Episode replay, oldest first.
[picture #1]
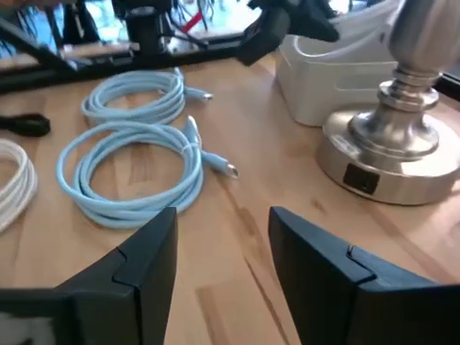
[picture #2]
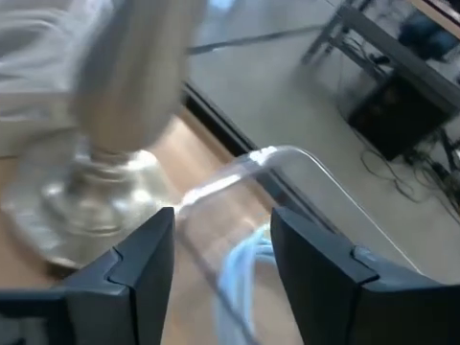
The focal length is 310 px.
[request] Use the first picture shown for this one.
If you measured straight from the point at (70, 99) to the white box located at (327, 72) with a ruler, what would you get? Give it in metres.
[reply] 0.356 metres.
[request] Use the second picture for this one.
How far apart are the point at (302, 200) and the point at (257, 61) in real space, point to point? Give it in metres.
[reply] 2.253 metres.
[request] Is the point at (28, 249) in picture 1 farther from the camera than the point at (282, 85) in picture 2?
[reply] Nope.
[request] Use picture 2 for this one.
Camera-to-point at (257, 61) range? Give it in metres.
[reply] 2.439 metres.
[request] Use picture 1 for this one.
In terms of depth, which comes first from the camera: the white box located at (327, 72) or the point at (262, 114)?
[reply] The white box located at (327, 72).
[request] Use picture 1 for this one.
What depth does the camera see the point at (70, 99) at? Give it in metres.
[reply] 0.445 metres.
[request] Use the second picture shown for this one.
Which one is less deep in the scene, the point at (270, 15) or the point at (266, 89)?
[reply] The point at (266, 89).
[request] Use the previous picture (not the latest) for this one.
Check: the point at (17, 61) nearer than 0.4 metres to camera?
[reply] Nope.
